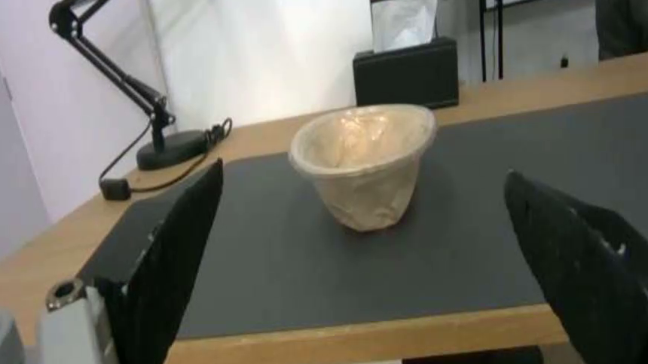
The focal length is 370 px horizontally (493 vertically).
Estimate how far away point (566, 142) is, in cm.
46.2
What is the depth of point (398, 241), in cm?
35.2
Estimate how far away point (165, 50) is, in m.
0.896
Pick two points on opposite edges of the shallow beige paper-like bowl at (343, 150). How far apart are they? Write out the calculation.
Physical span ~ 13.9 cm
Opposite edges: (296, 133), (416, 178)
Apparent span = sqrt((416 - 296)**2 + (178 - 133)**2) = 128 px
